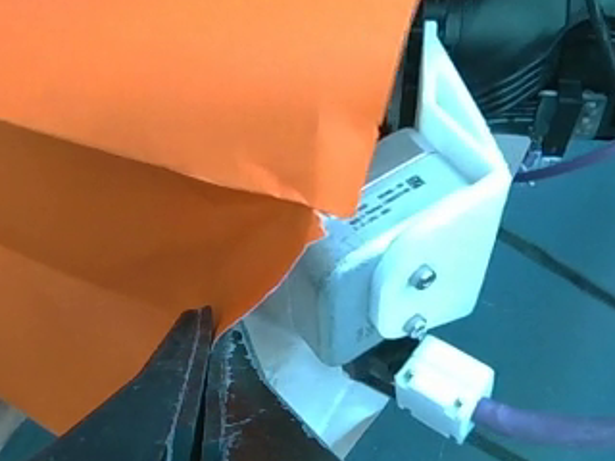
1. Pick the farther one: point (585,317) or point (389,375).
point (585,317)
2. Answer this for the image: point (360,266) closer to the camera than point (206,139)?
No.
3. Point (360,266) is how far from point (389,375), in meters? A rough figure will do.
0.04
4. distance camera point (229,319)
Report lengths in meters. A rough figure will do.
0.13
